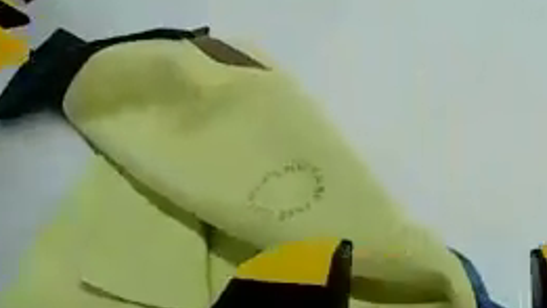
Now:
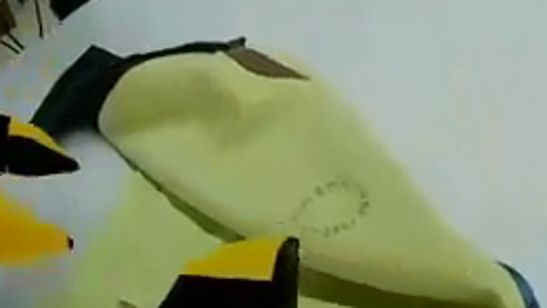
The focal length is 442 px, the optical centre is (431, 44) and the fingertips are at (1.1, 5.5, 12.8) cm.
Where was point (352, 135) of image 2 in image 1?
[310, 124]
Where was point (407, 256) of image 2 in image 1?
[361, 240]
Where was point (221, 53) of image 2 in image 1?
[185, 40]
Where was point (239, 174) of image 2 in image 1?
[197, 158]
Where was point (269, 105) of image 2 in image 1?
[229, 92]
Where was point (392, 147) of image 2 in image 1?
[349, 138]
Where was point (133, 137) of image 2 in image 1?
[93, 119]
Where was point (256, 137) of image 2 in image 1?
[215, 122]
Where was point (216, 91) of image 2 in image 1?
[178, 77]
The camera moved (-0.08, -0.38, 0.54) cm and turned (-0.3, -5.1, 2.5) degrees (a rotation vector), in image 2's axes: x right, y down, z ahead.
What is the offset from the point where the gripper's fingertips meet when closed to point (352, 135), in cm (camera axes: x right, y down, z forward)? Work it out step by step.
In image 1: (310, 124)
Lens distortion: too large to triangulate
Depth by eye ≈ 20.5 cm
Right of the camera = (x - centre x) * depth / focal length = (352 - 431) * 20.5 / 442 = -3.7 cm
Down from the camera = (y - centre y) * depth / focal length = (135 - 44) * 20.5 / 442 = 4.2 cm
From the fingertips = (right, down, depth) - fingertips = (-3.7, 4.2, 20.5) - (1.1, 5.5, 12.8) = (-4.8, -1.3, 7.7) cm
Is that point where the fingertips would close? no
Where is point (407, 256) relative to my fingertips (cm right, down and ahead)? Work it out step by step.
In image 1: (361, 240)
Lens distortion: too large to triangulate
Depth by eye ≈ 13.9 cm
Right of the camera ≈ -0.8 cm
Down from the camera ≈ 7.3 cm
From the fingertips = (right, down, depth) - fingertips = (-0.8, 7.3, 13.9) - (1.1, 5.5, 12.8) = (-1.9, 1.8, 1.1) cm
Is that point where the fingertips would close? maybe
